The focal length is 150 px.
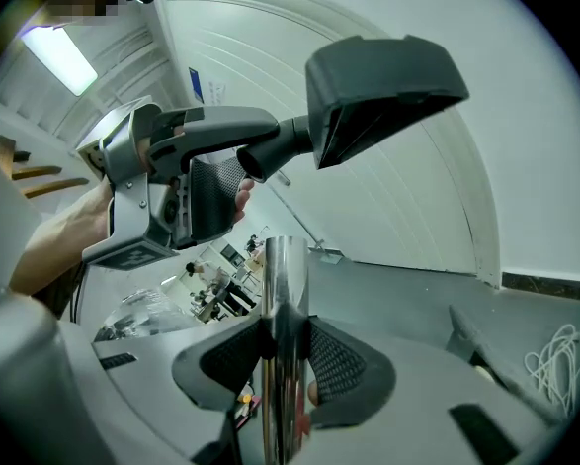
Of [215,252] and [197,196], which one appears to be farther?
[215,252]

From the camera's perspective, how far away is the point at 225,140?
118mm

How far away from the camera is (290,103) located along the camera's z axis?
1.620 ft

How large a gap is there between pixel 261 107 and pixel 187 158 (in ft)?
2.349

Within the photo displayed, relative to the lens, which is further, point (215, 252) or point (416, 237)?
point (215, 252)

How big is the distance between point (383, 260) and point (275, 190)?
1.050m

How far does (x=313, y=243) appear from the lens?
181.0cm

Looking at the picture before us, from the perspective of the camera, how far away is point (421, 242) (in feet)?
1.710

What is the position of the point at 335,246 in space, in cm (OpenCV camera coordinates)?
(39.7, 12.3, 126.9)

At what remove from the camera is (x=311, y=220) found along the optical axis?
47.96 inches

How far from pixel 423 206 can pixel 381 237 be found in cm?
31.6

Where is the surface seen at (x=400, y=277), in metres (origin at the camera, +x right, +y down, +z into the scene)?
(0.620, 0.243, 0.704)

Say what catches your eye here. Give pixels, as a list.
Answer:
- shiny metal wand [284, 302]

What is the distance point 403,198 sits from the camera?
1.528ft

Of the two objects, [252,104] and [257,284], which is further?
[257,284]

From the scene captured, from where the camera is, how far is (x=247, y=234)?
5.062m

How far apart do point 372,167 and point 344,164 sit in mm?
123

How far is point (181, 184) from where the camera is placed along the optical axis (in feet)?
0.443
